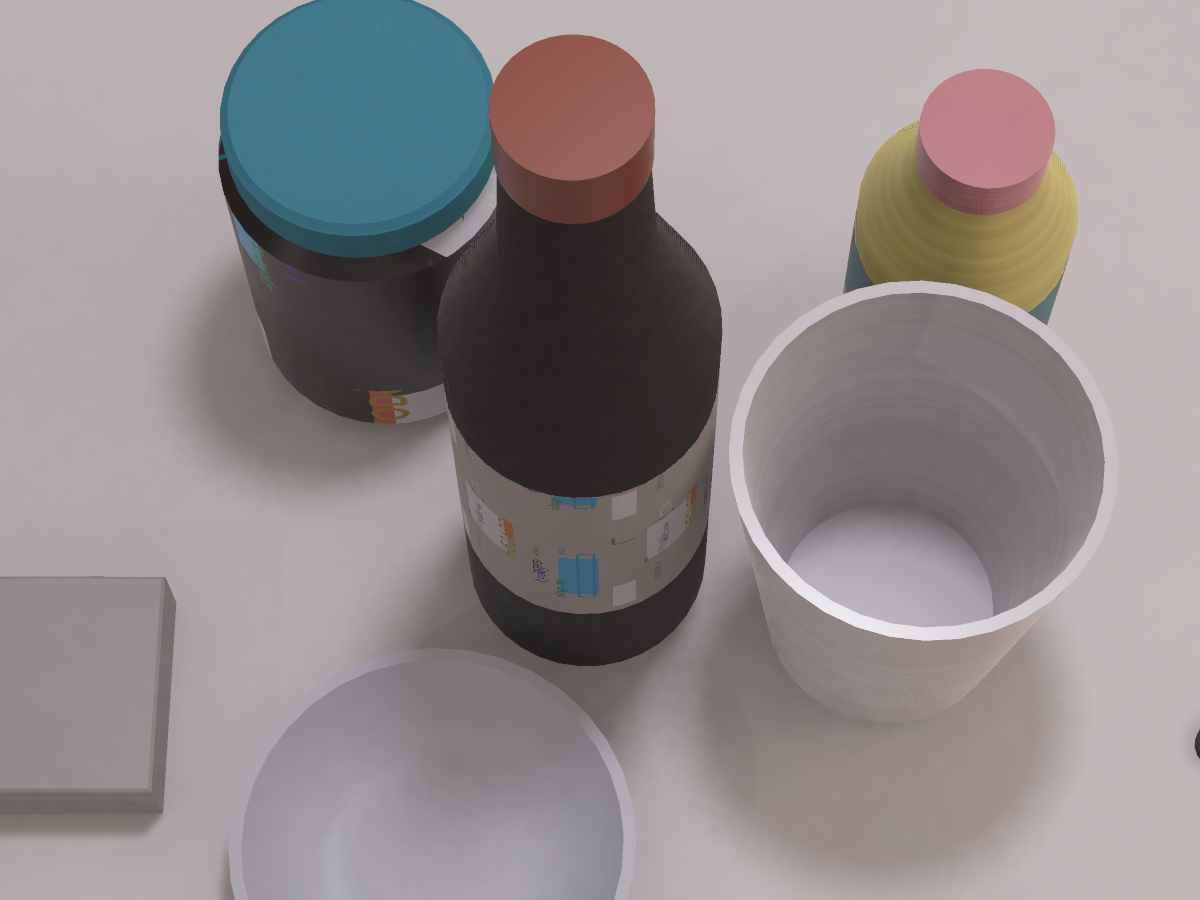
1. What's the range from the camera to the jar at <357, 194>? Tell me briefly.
Somewhere near 0.648 m.
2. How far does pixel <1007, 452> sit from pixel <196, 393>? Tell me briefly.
roughly 0.213 m
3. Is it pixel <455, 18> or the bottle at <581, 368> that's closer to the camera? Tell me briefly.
the bottle at <581, 368>
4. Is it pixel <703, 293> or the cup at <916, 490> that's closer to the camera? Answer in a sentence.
It looks like pixel <703, 293> is nearer.
